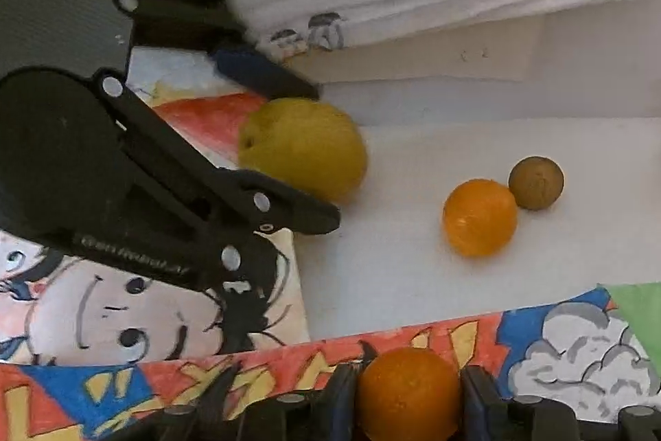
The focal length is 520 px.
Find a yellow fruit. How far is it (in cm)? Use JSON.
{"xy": [301, 142], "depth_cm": 18.8}
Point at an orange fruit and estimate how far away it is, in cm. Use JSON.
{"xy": [408, 393], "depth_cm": 12.7}
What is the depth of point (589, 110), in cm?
31.3
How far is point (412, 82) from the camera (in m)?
0.283
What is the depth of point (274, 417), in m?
0.087
